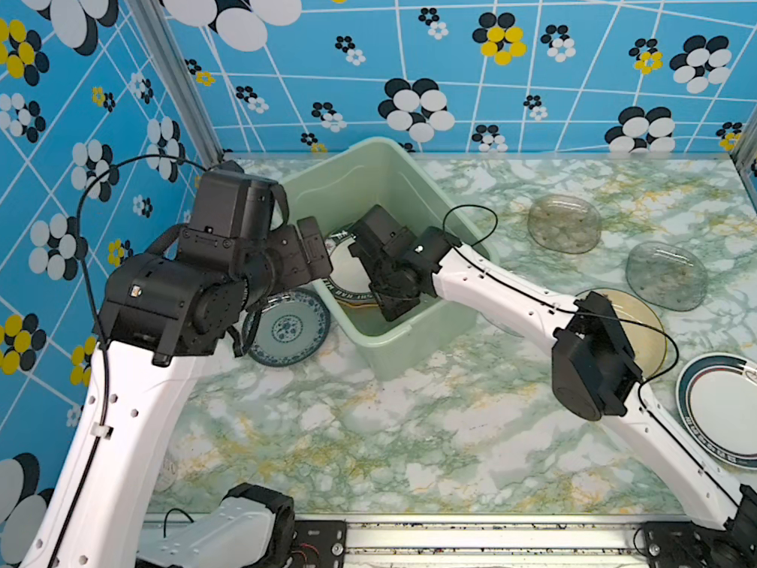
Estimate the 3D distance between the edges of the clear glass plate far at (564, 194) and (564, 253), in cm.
13.4
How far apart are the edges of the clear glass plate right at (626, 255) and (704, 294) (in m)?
0.15
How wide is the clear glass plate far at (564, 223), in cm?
15.3
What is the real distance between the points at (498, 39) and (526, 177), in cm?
30.2
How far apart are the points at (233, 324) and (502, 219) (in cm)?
74.4
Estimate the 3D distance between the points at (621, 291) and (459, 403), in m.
0.35
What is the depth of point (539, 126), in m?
1.21
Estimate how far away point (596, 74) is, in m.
1.11
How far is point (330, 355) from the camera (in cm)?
93.8
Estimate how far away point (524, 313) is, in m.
0.63
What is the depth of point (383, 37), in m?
1.05
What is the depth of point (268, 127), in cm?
121.1
